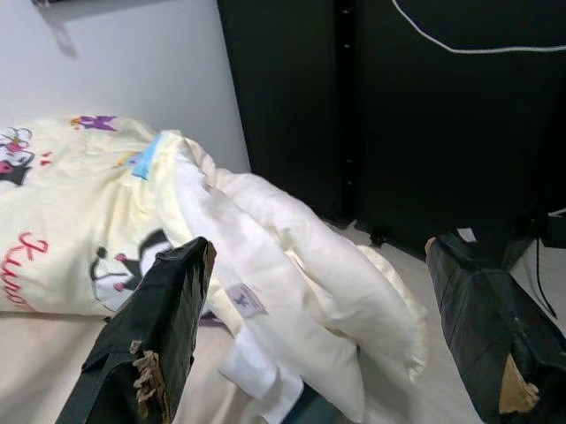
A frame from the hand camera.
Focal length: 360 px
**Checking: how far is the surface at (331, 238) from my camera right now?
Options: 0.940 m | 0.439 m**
0.439 m

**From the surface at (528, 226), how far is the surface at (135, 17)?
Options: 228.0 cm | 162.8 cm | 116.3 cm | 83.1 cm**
116.3 cm

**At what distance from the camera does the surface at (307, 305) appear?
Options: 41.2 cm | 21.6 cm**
41.2 cm

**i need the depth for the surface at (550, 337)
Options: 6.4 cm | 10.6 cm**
6.4 cm

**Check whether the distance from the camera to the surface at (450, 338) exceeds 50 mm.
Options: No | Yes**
Yes

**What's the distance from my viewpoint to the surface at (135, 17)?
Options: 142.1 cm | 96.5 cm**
96.5 cm

